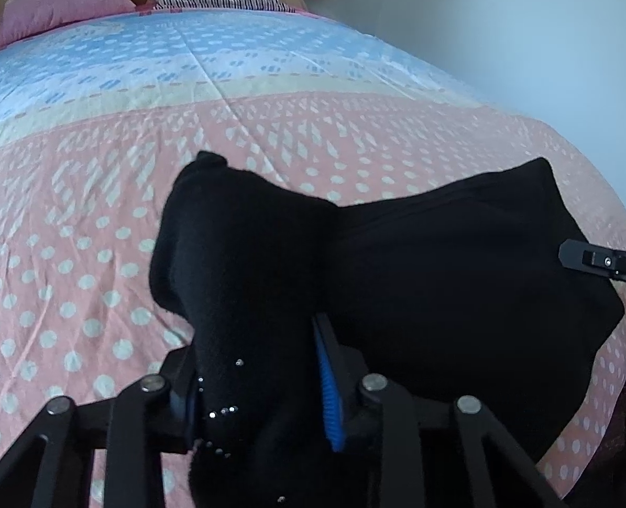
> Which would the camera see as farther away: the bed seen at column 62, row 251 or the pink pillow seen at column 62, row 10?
The pink pillow.
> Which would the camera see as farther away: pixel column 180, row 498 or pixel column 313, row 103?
Pixel column 313, row 103.
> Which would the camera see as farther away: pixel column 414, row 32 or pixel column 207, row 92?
Pixel column 414, row 32.
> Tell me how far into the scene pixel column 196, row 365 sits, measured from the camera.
8.3 cm.
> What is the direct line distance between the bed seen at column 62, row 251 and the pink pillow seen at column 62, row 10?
127.2 cm.
